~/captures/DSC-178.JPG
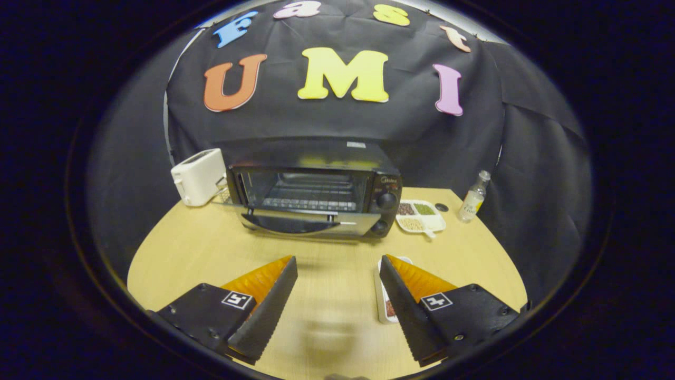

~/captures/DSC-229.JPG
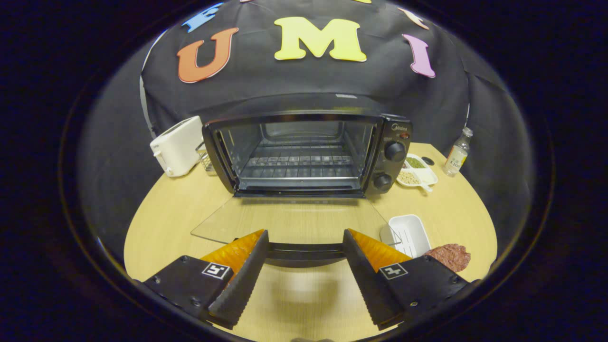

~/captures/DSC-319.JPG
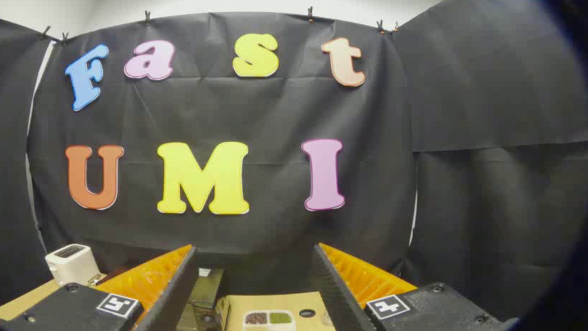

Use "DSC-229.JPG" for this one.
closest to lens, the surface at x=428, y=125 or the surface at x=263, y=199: the surface at x=263, y=199
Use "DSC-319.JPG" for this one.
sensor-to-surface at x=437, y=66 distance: 729 millimetres
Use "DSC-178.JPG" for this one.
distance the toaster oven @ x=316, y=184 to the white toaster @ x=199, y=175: 422 millimetres
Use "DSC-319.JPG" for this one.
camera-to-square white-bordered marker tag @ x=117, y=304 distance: 50 millimetres
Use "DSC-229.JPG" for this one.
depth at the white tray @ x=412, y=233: 220 millimetres
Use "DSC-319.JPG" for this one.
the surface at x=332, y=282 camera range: 104 millimetres
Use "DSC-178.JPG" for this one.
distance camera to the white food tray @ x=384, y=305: 214 millimetres
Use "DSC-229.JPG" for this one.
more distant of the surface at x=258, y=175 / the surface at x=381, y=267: the surface at x=258, y=175
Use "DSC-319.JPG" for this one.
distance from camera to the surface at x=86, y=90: 682 millimetres
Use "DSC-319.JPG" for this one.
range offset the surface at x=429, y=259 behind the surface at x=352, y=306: 674 millimetres
